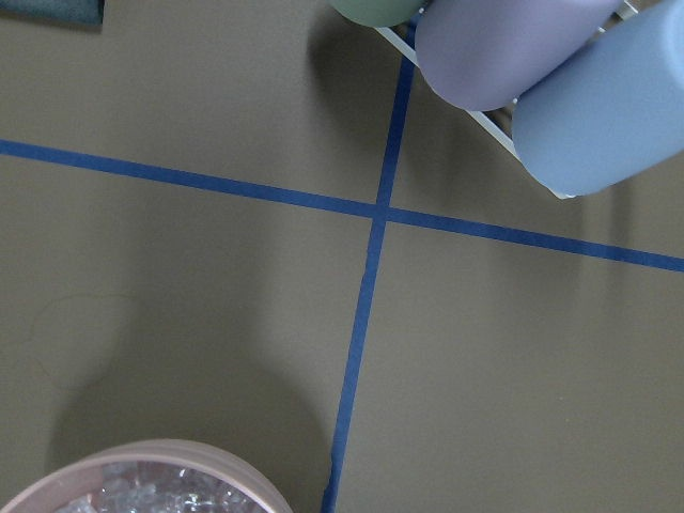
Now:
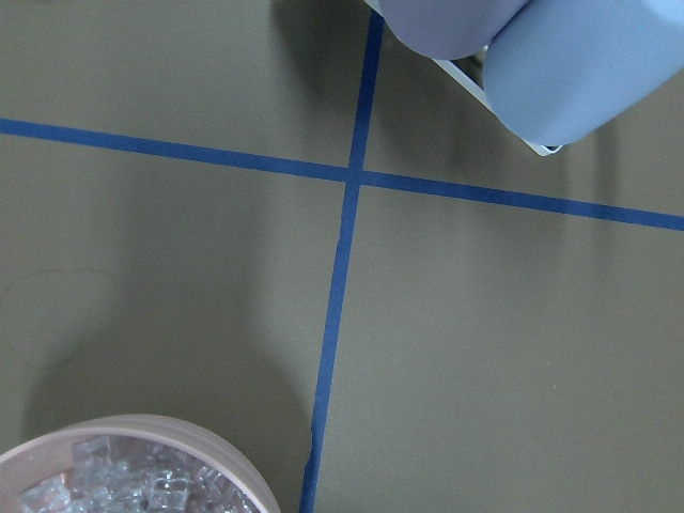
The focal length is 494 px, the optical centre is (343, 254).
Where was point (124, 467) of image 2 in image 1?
[152, 490]
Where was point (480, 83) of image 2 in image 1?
[508, 133]
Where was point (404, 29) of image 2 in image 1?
[439, 82]
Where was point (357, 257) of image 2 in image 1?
[381, 290]
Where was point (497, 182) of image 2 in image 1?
[517, 222]
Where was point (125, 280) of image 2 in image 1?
[157, 305]
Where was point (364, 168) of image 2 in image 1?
[391, 205]
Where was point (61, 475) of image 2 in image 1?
[88, 495]
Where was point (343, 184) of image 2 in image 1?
[370, 220]
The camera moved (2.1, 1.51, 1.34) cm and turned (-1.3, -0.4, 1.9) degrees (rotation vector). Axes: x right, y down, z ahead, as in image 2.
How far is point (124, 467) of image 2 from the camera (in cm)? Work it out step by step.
Match in image 1: (152, 490)
Lens distortion: small
Corrected for the turn = (152, 490) rotated by (1.3, 0.4, -1.9) degrees = (166, 482)
Shift in x = 166 − 124 = 42 px
Pixels from centre = 166 − 343 = -177 px
Depth = (focal length × move right − pixels from centre × move ahead) ÷ shift = (494 × 2.1 − (-177) × 1.34) ÷ 42 = (1037.4 − (-237.18)) ÷ 42 = 1274.58 ÷ 42 = 30.3 cm
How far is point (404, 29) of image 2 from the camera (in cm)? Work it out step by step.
Match in image 1: (439, 82)
Lens distortion: small
Corrected for the turn = (439, 82) rotated by (1.3, 0.4, -1.9) degrees = (437, 66)
Shift in y = 66 − 29 = 37 px
Pixels from centre = 66 − 254 = -188 px
Depth = (focal length × move down − pixels from centre × move ahead) ÷ shift = (494 × 1.51 − (-188) × 1.34) ÷ 37 = (745.94 − (-251.92)) ÷ 37 = 997.86 ÷ 37 = 27.0 cm
